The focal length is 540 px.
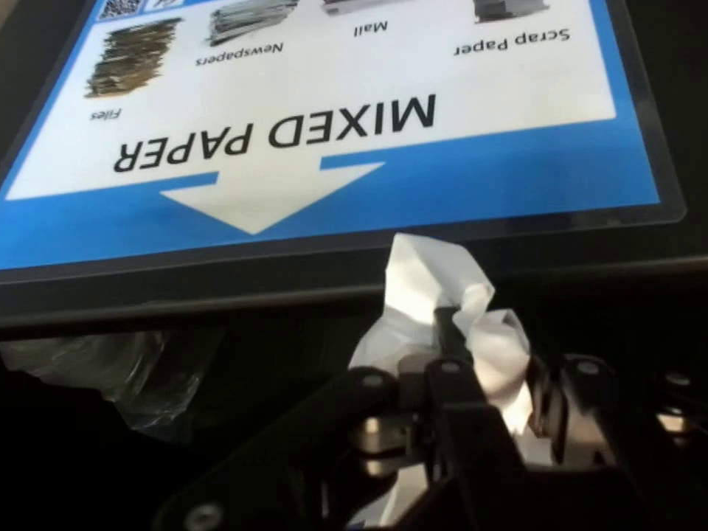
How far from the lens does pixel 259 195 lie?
0.22 m

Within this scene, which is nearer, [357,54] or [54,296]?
[54,296]

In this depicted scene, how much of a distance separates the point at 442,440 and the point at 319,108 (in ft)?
0.58

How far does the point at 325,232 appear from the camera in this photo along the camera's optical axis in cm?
19.9

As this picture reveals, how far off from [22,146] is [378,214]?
0.20 meters

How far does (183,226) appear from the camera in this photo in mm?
221

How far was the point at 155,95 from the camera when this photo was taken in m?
0.28

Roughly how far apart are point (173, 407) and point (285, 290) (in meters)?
0.26

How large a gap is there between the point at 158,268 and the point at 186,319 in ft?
0.08

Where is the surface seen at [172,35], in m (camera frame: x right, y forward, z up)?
(-0.099, 0.303, 0.126)

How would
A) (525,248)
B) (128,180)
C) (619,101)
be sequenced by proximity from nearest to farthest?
(525,248) → (619,101) → (128,180)

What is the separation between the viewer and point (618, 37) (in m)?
0.21

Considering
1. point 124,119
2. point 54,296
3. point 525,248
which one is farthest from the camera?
point 124,119

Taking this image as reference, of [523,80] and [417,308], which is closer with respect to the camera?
[417,308]

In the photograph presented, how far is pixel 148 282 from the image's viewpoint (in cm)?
21.3

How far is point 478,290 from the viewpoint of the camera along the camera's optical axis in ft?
0.51

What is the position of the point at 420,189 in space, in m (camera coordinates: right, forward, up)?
(0.024, 0.197, 0.028)

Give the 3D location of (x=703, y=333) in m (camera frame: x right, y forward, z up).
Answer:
(0.170, 0.254, -0.033)

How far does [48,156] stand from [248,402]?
271mm

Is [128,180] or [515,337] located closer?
[515,337]

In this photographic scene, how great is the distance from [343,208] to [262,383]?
1.055 feet

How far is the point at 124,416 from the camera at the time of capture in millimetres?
400

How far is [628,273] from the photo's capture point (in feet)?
0.53
